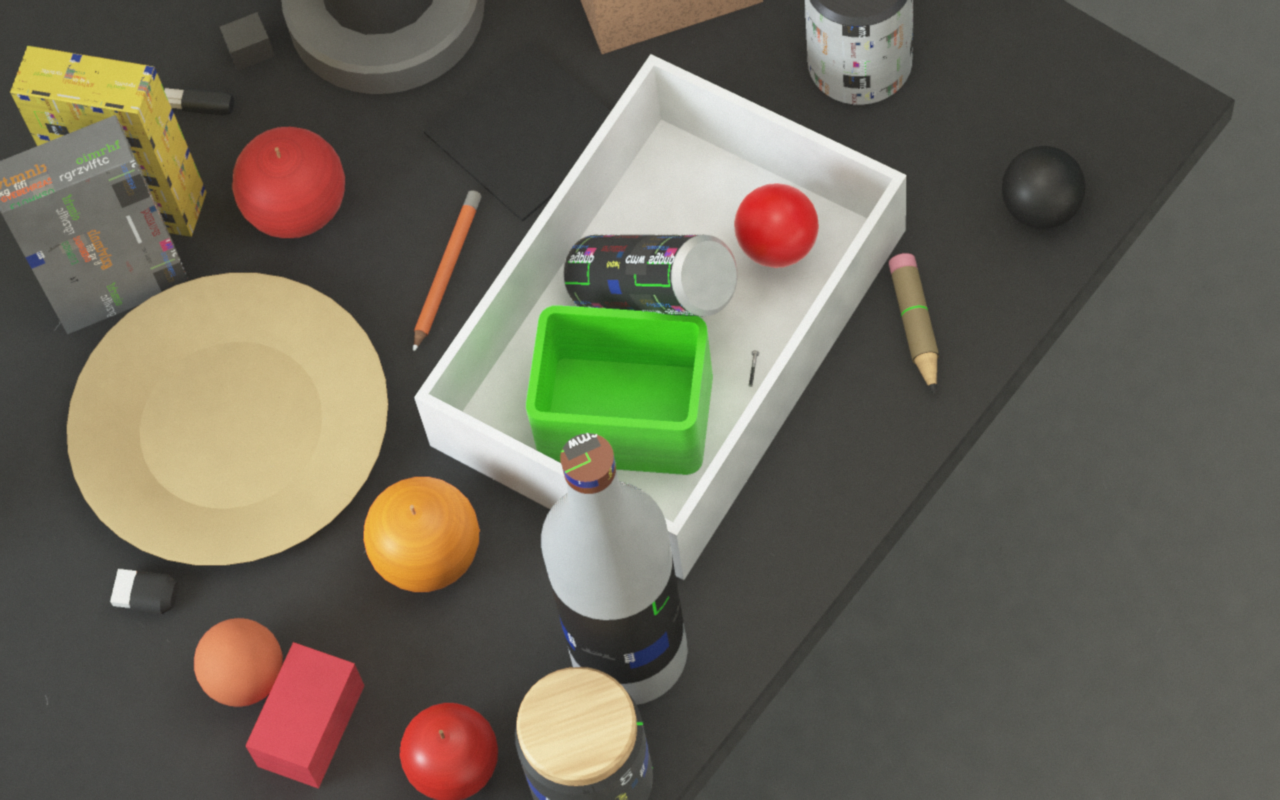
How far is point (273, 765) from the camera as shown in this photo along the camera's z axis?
1.897m

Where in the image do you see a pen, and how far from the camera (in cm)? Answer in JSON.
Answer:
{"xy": [446, 267], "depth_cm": 205.5}

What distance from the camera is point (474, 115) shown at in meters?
2.113

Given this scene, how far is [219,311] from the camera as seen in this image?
205.1cm

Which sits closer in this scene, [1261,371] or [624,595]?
[624,595]

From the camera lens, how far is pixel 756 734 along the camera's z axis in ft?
8.388

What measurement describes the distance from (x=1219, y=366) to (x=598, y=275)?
2.919 ft

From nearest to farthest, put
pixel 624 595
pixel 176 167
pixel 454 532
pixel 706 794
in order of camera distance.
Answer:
pixel 624 595
pixel 454 532
pixel 176 167
pixel 706 794

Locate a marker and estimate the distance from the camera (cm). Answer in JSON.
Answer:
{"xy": [915, 316], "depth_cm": 200.1}

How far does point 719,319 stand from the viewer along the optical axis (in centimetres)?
202.8

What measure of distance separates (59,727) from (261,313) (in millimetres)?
318

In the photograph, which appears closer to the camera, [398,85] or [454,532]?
[454,532]

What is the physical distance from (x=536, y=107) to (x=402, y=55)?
102 mm

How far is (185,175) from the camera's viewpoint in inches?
80.92

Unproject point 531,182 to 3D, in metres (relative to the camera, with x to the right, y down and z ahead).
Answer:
(-0.076, -0.153, 2.086)

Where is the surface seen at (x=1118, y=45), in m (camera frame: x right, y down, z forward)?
(0.339, -0.251, 2.103)

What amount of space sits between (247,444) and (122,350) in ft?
0.373

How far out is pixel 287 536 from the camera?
196.7 cm

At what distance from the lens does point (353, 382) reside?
2.018 metres
